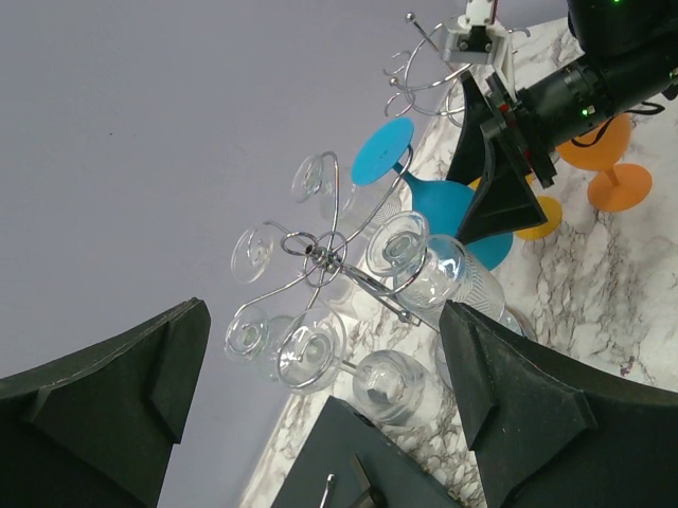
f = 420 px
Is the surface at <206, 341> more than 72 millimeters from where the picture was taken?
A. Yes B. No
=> A
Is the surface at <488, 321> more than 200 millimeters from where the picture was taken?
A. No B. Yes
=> A
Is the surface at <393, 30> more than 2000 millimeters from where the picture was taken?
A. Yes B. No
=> B
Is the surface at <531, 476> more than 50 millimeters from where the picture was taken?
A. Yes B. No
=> A
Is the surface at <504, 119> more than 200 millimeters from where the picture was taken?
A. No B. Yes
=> B
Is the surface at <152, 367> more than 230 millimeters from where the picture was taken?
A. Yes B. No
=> B
